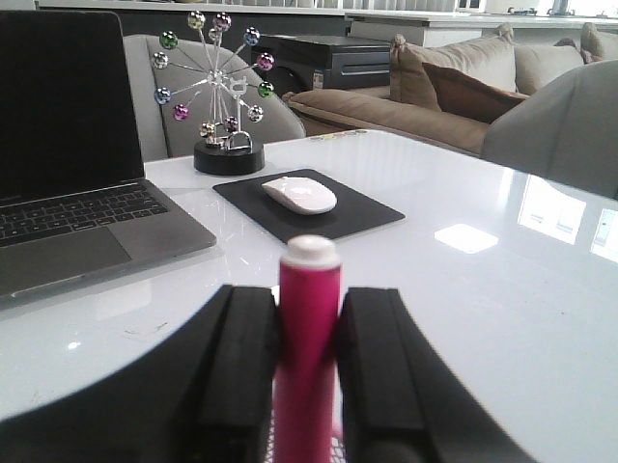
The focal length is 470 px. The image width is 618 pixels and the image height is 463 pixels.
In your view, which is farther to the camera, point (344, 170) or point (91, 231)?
point (344, 170)

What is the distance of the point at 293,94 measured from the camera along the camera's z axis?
1.718 meters

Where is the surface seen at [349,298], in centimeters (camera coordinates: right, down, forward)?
(0.9, 2.0, 10.6)

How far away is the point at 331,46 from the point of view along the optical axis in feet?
5.866

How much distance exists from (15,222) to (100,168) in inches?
4.96

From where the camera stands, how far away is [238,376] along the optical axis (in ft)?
0.263

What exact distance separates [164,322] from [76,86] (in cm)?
33.5

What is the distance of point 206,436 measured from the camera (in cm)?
7.1

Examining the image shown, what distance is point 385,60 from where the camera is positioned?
1972mm

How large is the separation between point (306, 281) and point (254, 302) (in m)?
0.013

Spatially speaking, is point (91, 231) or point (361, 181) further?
point (361, 181)

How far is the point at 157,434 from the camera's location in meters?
0.061

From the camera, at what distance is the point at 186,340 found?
0.086 metres

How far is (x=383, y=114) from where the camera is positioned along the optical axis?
143.3 cm

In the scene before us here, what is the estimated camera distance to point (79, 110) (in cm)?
55.8

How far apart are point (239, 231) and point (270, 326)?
0.422 meters

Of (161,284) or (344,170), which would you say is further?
(344,170)

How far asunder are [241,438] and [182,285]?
36.0 cm

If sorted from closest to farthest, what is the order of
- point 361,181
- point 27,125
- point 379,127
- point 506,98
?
point 27,125 → point 361,181 → point 506,98 → point 379,127

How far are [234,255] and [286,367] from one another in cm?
36.5

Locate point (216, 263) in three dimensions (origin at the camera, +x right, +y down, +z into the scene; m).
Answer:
(-0.088, 0.051, 0.449)

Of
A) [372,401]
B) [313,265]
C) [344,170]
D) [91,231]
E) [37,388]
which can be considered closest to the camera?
[372,401]

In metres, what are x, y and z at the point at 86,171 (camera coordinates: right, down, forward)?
(-0.270, -0.047, 0.576)
